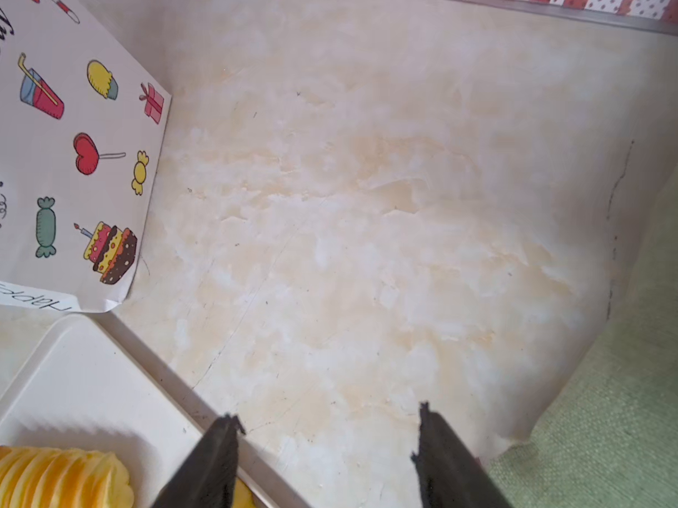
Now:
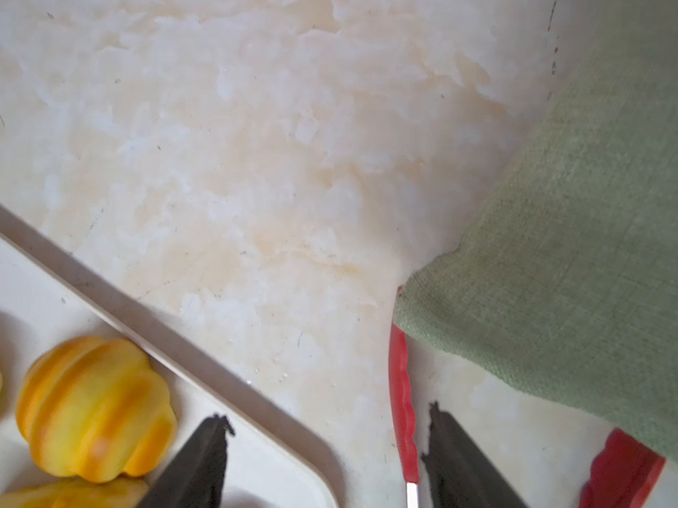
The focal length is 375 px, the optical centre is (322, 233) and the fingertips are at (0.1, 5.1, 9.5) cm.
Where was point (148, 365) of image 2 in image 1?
[252, 502]
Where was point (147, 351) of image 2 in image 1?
[249, 486]
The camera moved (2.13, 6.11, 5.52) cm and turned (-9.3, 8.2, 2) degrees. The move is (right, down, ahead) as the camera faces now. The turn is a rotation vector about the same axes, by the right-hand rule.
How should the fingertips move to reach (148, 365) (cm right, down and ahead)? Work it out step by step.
Match in image 1: (252, 502)
Lens distortion: small
Without the rotation = (252, 502) rotated by (9.3, -8.2, -2) degrees = (212, 429)
Parallax in x = 212 - 148 = 64 px
Pixels from centre = 212 - 322 = -110 px
Depth = (focal length * move right - pixels from centre * move ahead) / parallax = (375 * 2.13 - (-110) * 5.52) / 64 = (798.75 - (-607.2)) / 64 = 1405.95 / 64 = 22.0 cm
Right of the camera ≈ -10.3 cm
Down from the camera ≈ 7.3 cm
Offset = (right, down, depth) - fingertips = (-10.3, 7.3, 22.0) - (0.1, 5.1, 9.5) = (-10.4, 2.2, 12.5) cm
Between the fingers? no
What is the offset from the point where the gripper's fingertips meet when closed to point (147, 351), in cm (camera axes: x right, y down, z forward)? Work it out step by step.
Match in image 1: (249, 486)
Lens distortion: small, but non-square pixels can throw off triangulation
Estimated depth ≈ 22.7 cm
Right of the camera ≈ -10.6 cm
Down from the camera ≈ 6.7 cm
Offset = (right, down, depth) - fingertips = (-10.6, 6.7, 22.7) - (0.1, 5.1, 9.5) = (-10.7, 1.6, 13.2) cm
Between the fingers? no
